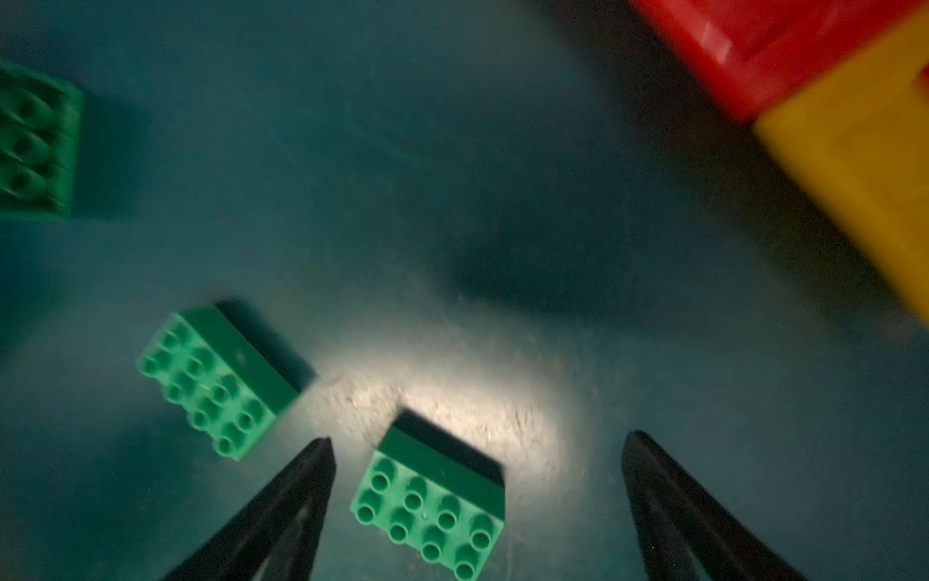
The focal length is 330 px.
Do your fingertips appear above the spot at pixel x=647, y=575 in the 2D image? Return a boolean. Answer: True
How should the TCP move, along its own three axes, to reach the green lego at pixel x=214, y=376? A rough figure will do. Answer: Left 12 cm / down 2 cm / forward 6 cm
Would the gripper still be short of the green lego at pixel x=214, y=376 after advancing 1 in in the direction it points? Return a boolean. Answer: True
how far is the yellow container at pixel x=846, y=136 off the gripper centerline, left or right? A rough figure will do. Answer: Right 11 cm
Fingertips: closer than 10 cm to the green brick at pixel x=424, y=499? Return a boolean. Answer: True
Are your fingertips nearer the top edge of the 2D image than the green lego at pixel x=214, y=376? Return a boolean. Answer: False
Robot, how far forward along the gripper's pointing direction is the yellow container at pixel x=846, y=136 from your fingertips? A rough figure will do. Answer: 4 cm
